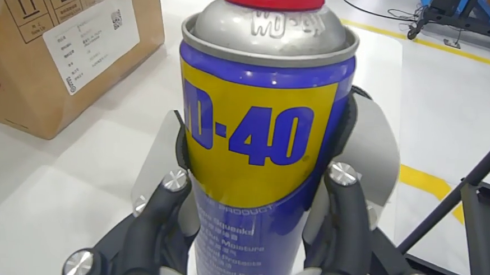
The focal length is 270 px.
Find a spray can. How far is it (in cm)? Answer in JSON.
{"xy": [266, 59], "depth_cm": 7.5}
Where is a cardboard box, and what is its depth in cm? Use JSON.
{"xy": [26, 12], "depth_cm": 22.0}
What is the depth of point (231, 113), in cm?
8.4
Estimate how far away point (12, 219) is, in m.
0.22
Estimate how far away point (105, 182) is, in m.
0.25
